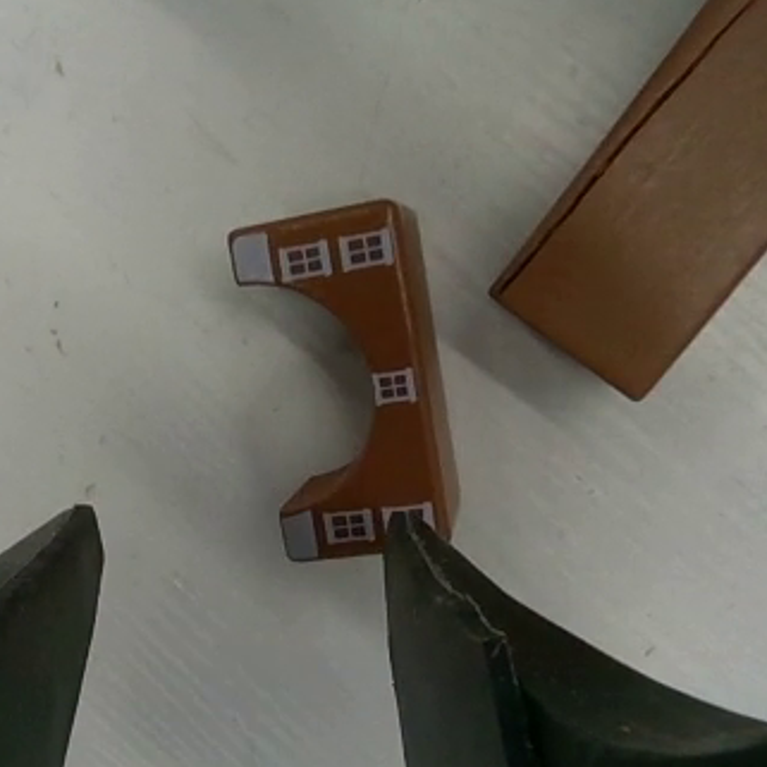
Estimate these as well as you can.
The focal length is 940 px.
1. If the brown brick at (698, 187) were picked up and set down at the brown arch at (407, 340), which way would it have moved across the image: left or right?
left
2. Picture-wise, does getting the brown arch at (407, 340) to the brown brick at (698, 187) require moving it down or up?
up
